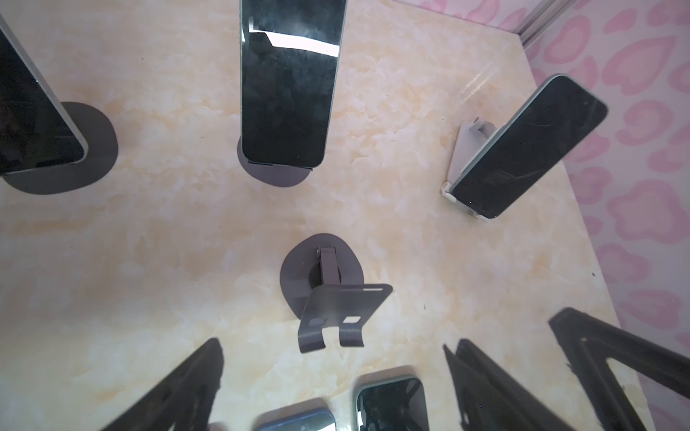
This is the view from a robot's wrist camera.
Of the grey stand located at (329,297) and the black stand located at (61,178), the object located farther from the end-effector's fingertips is the black stand.
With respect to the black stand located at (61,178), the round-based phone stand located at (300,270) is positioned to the right in the frame.
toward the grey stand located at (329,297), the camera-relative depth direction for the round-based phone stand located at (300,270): closer
